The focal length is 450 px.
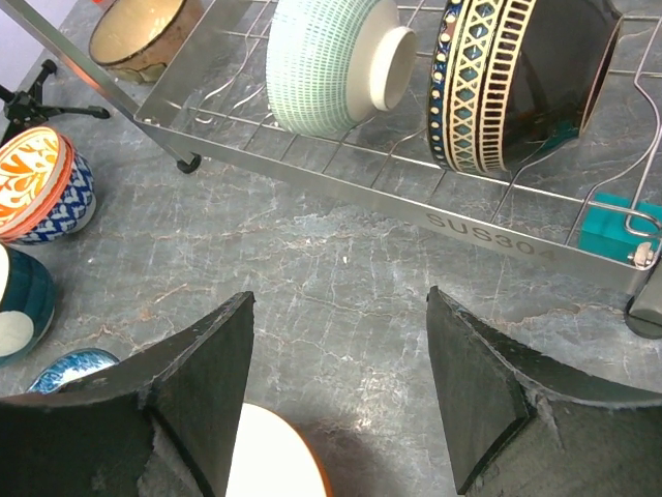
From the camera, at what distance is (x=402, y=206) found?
232mm

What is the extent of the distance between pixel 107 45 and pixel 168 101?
6.49 inches

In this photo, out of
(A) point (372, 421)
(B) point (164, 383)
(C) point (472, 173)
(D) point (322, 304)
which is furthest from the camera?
(D) point (322, 304)

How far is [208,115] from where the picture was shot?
45.0cm

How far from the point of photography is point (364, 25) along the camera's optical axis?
0.237 m

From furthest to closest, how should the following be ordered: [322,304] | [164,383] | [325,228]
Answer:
[325,228] → [322,304] → [164,383]

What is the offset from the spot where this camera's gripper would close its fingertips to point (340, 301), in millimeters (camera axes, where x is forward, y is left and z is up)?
(153, -4, -19)

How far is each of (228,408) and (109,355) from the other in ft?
0.703

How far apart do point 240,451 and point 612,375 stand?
200 mm

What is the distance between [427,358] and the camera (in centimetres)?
26.3

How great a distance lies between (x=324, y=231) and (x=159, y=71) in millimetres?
262

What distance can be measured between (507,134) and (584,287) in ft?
0.359

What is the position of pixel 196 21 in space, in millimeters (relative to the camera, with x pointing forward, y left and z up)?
(436, 131, 221)

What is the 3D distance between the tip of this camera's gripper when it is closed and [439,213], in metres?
0.090

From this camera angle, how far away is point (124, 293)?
0.395m

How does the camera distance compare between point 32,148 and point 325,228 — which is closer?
point 325,228

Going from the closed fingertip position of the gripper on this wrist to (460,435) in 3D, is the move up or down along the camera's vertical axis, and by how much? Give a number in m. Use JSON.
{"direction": "down", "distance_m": 0.027}

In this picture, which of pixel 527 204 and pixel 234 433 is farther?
pixel 527 204

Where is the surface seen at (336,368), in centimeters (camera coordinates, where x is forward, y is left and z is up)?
(28.4, -0.4, -7.6)

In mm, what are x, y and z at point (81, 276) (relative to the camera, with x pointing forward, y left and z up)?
(429, 237, -27)

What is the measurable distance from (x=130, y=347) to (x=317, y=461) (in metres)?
0.220

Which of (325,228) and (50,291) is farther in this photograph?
(50,291)

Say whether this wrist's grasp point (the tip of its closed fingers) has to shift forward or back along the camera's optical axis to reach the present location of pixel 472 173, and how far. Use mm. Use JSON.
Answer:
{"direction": "forward", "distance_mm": 79}

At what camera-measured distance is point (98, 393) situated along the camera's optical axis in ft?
0.222

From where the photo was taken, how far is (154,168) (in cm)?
45.1

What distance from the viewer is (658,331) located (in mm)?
216

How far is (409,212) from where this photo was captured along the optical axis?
237 mm
